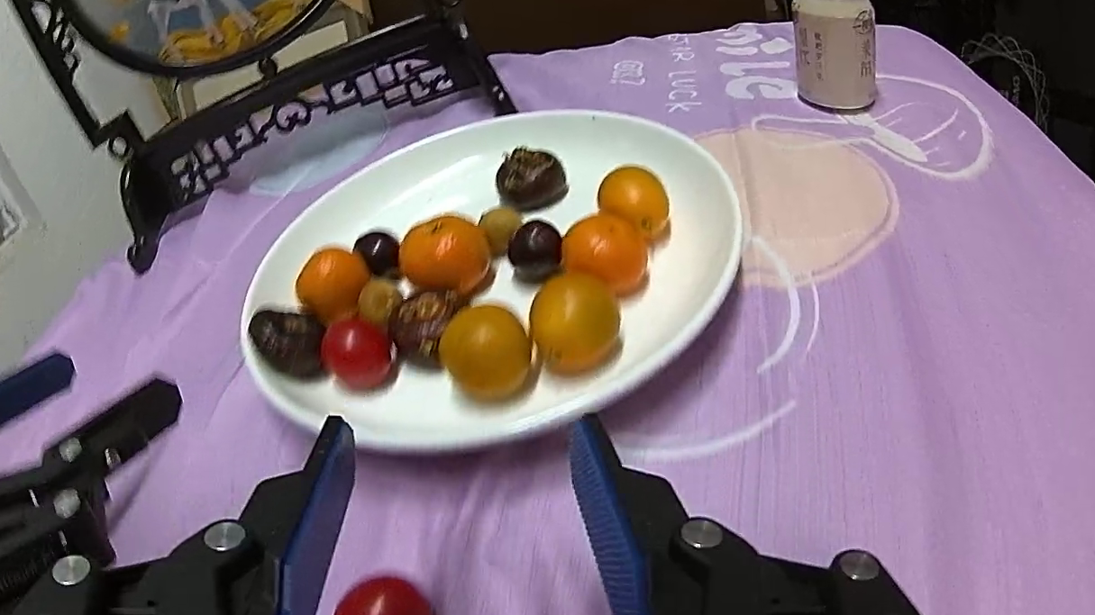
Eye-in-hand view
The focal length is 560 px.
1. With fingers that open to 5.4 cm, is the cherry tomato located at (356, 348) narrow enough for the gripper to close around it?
Yes.
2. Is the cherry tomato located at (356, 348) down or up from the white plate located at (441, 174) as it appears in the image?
down
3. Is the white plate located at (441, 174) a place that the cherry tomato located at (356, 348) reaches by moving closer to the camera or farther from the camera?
farther
